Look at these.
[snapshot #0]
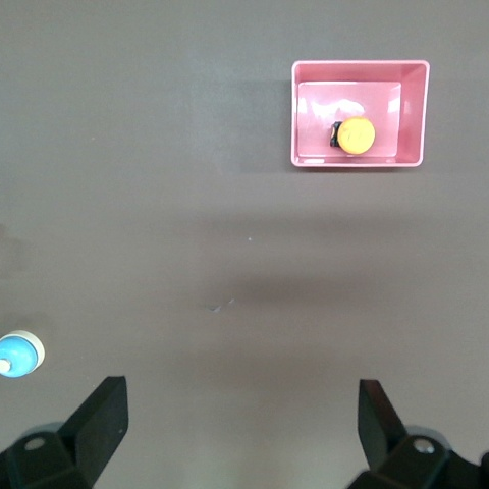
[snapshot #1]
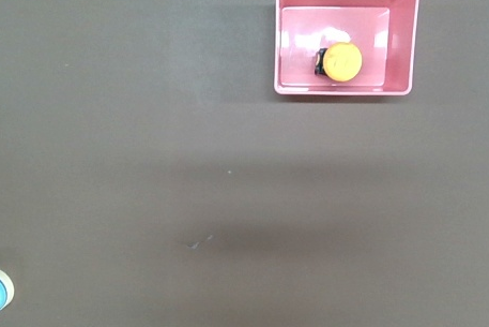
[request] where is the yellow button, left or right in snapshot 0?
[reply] Right
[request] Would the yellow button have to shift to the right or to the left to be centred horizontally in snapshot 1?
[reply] Left
